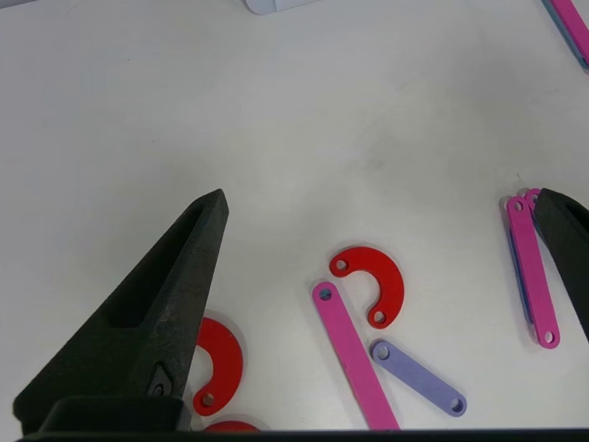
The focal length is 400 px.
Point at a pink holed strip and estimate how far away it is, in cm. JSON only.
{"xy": [351, 353], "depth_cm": 29.7}
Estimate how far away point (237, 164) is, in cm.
32.1
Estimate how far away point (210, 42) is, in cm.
34.2
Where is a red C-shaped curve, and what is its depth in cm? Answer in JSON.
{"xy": [218, 341], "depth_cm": 28.3}
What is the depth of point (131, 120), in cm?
31.5
